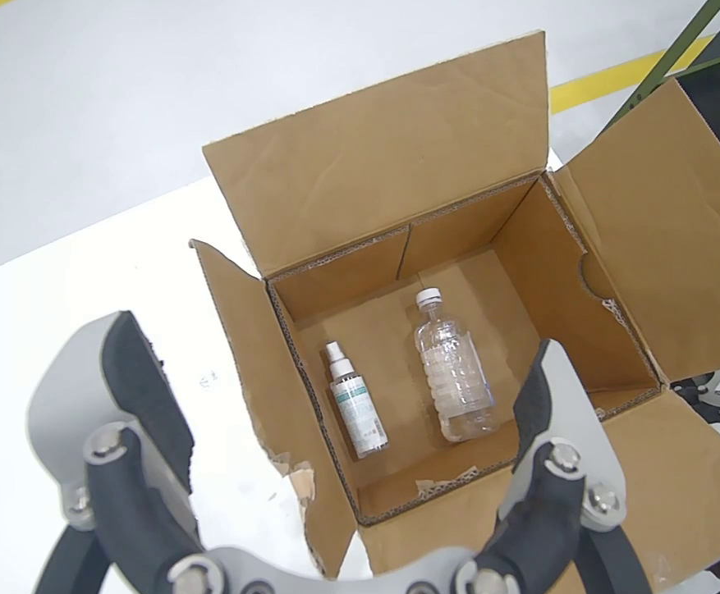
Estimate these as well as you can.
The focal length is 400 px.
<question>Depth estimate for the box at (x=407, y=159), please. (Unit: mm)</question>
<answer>362mm</answer>
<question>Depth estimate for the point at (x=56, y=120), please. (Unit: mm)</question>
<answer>1318mm</answer>
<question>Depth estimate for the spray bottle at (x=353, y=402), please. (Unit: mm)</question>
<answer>451mm</answer>
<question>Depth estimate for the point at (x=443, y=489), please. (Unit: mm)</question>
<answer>316mm</answer>
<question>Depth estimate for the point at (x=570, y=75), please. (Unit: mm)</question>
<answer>1440mm</answer>
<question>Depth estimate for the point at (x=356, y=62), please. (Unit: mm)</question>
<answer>1421mm</answer>
